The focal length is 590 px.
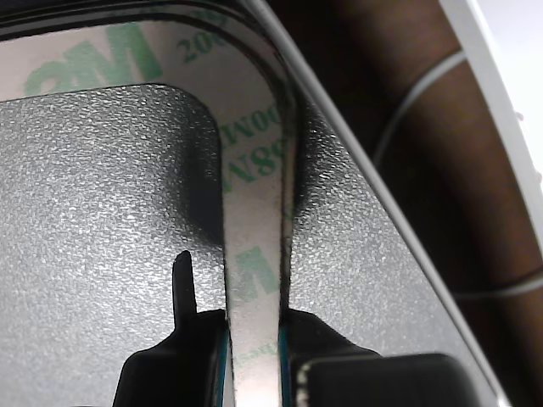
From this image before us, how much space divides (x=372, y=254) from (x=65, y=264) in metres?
0.08

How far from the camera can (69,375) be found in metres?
0.16

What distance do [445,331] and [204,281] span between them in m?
0.08

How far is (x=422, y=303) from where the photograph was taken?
6.34 inches

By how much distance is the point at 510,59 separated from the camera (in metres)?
0.17

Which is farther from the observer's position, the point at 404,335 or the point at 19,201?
the point at 404,335

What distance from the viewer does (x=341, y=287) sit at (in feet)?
0.50

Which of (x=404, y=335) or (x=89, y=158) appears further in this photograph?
(x=404, y=335)

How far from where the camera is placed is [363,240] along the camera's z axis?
14.6 centimetres

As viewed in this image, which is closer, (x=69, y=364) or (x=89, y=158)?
(x=89, y=158)

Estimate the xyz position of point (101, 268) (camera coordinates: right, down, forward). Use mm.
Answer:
(-44, 13, 139)

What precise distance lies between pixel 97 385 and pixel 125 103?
89 mm

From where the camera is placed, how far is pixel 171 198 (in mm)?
131

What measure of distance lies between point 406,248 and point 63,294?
9.0cm

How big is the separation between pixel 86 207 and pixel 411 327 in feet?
0.32

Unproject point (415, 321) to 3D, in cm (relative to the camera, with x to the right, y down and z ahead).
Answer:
(3.9, 3.1, 16.5)

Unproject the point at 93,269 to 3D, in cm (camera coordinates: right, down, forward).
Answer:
(-4.7, 1.3, 13.8)

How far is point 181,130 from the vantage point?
123 mm

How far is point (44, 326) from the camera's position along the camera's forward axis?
146mm

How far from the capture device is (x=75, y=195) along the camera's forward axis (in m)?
0.13
